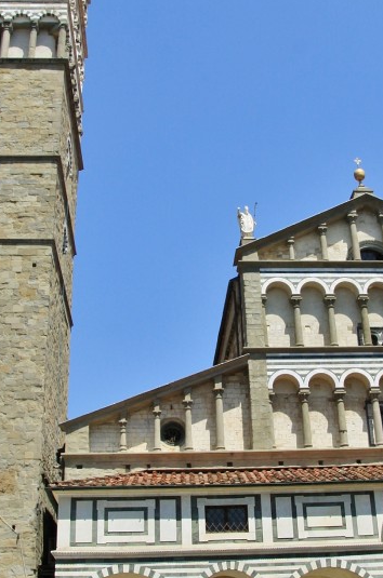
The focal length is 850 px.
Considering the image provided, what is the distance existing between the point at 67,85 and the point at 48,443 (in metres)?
11.9

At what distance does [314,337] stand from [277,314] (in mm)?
1292

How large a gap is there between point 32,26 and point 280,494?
17271 millimetres

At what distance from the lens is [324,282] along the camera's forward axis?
84.2ft

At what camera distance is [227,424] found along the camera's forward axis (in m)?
23.8

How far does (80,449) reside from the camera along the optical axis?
75.4ft

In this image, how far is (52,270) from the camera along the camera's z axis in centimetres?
2495

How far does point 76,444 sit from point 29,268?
5.18 meters

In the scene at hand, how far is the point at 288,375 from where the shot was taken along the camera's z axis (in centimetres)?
2427

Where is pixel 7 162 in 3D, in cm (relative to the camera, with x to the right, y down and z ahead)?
(-558, -384, 2590)

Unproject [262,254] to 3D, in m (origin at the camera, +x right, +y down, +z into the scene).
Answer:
(2.20, -1.07, 26.18)

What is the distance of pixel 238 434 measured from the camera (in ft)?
77.7

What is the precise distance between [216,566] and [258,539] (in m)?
1.21

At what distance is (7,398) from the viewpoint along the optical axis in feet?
74.6

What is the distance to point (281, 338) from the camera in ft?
82.5

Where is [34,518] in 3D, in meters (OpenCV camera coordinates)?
(-3.90, 5.70, 21.42)

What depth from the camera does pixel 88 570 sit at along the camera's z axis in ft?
65.6

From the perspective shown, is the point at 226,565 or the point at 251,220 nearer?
the point at 226,565

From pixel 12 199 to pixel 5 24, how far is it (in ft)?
22.1

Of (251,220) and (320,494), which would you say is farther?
(251,220)
